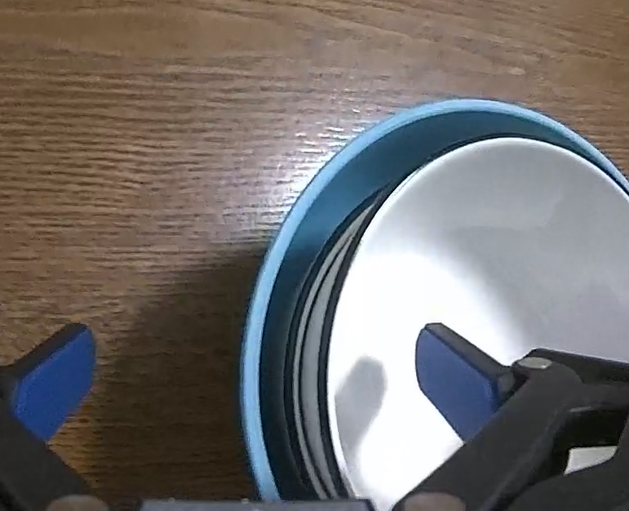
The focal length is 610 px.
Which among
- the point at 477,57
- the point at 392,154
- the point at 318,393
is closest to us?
the point at 318,393

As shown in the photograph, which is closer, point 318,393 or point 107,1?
point 318,393

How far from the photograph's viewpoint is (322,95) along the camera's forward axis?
232 mm

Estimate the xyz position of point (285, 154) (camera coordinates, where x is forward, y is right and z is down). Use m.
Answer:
(0.221, -0.010, -0.037)

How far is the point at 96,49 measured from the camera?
20.4 centimetres

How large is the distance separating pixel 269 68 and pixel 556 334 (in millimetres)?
142

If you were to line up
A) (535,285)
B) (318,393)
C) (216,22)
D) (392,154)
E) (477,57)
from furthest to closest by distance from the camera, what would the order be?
(477,57) > (216,22) > (535,285) > (392,154) > (318,393)

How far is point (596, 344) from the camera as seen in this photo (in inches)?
6.48

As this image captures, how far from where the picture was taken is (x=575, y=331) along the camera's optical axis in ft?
0.555

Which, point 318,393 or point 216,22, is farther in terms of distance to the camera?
point 216,22

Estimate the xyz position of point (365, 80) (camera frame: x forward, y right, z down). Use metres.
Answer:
(0.240, 0.021, -0.071)

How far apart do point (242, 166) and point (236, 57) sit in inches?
1.75

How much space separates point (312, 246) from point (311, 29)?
127mm

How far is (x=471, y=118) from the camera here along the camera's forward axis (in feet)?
0.515

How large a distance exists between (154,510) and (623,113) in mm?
315

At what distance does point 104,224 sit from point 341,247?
0.095 metres

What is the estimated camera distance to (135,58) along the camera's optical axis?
0.209 m

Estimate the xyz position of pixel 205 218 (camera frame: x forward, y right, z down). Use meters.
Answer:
(0.206, -0.037, -0.013)

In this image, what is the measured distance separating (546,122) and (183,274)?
125 millimetres

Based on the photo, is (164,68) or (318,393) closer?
(318,393)

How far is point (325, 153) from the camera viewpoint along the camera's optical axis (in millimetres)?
227

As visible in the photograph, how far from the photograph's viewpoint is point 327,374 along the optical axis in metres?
0.116

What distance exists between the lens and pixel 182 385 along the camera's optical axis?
7.57 inches
